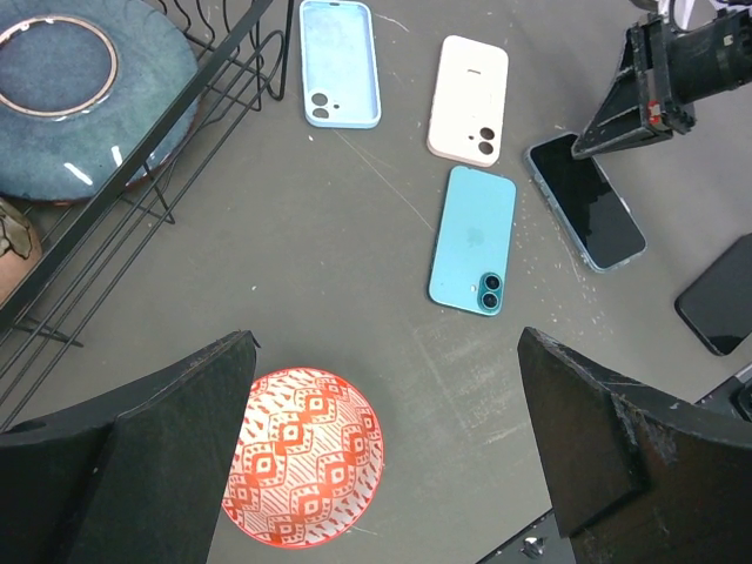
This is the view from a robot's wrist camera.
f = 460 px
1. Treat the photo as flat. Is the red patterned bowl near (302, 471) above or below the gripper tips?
below
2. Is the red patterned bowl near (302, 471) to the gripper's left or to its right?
left
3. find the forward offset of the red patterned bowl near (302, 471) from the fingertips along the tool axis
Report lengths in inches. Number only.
1.3
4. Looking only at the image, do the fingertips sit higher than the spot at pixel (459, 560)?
yes
